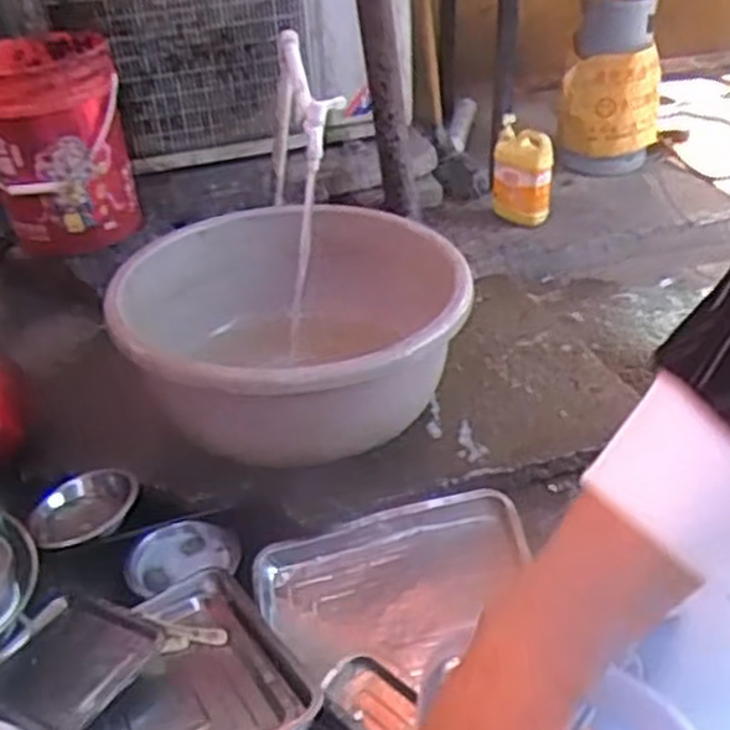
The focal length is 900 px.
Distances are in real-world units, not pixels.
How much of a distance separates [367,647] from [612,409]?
2.016ft

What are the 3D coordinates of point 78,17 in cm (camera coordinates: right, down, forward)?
(-72.2, -87.4, 229.4)

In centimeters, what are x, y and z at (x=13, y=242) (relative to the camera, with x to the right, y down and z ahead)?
(-83.9, -29.2, 214.3)

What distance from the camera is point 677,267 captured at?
7.511ft

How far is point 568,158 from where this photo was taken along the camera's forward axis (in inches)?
104.54

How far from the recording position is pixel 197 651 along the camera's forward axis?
1.18 m

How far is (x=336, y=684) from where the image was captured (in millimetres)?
1107

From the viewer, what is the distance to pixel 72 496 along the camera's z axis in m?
1.43

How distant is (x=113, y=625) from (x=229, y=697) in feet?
0.69

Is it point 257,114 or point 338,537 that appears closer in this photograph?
point 338,537

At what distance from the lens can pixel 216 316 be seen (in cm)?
172.0

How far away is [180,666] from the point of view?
115.9 centimetres

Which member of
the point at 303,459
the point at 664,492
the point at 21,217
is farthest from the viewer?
the point at 21,217

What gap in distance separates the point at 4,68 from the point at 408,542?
1.43 metres

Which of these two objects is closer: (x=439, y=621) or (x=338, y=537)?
(x=439, y=621)

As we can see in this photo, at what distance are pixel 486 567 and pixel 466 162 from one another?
5.491 ft

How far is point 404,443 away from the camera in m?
1.45

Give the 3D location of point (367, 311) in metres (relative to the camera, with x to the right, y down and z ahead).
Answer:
(0.005, -0.105, 1.778)

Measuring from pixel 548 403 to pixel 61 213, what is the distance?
1.17 meters

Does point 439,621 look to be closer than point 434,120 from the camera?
Yes

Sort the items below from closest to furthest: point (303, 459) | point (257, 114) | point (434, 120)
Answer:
1. point (303, 459)
2. point (257, 114)
3. point (434, 120)

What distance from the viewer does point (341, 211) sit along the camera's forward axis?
170.5 cm

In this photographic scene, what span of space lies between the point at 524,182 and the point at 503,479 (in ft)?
3.81
